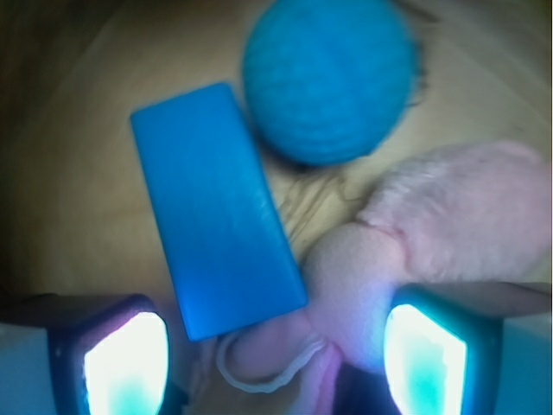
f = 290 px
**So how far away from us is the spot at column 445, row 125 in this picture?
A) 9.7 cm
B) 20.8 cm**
A

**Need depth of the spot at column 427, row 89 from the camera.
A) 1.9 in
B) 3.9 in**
B

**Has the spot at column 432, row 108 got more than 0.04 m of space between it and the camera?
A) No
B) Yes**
B

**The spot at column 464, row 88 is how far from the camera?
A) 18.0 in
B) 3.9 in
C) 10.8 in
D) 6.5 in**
B

